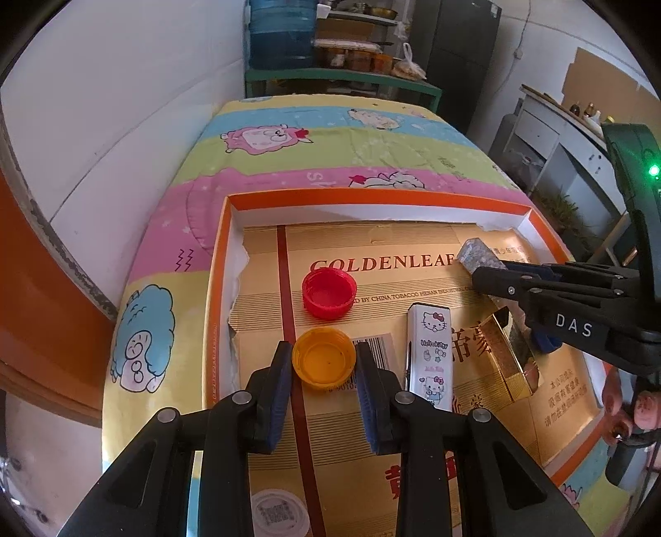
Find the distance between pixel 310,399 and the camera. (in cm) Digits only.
11.6
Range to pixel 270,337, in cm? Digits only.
13.1
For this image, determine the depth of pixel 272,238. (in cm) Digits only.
17.9
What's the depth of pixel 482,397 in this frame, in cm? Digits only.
12.1
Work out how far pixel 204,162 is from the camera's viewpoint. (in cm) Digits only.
25.1
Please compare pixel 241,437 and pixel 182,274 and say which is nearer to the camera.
pixel 241,437
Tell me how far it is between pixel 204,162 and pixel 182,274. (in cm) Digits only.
17.0
